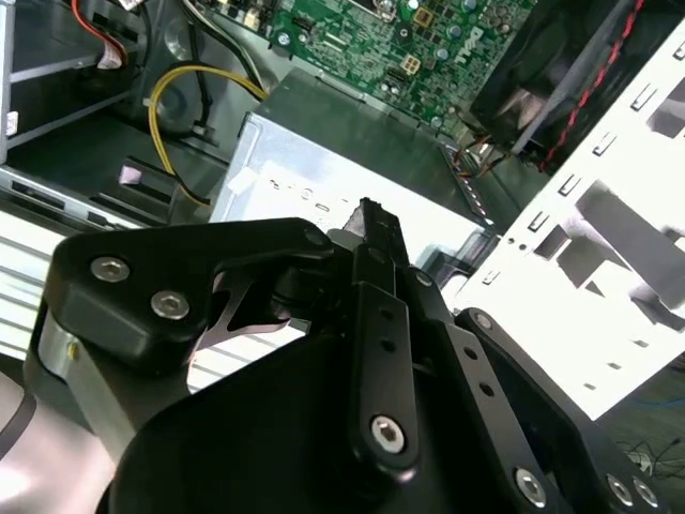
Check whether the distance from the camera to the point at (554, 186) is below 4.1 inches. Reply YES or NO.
NO
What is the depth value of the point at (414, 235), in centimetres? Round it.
~23 centimetres
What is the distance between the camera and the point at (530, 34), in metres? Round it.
~0.26 metres
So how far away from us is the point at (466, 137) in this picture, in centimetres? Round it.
~32 centimetres
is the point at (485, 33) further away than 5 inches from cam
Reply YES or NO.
YES
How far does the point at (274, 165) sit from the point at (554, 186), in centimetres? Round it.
~14 centimetres
